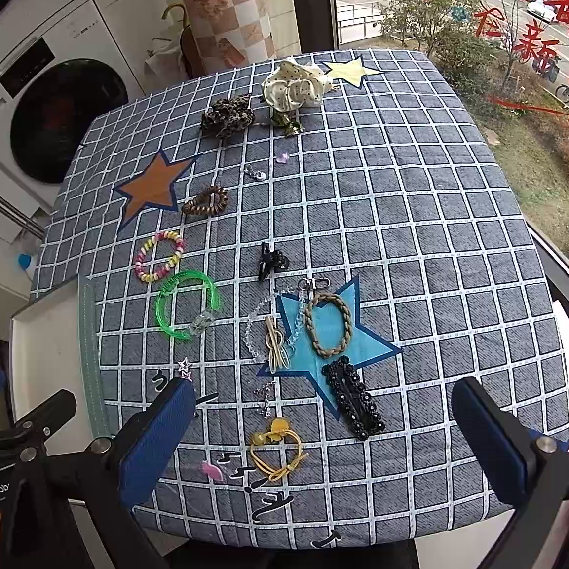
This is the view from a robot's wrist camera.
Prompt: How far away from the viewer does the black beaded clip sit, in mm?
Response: 268 millimetres

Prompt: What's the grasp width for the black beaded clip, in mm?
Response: 32 millimetres

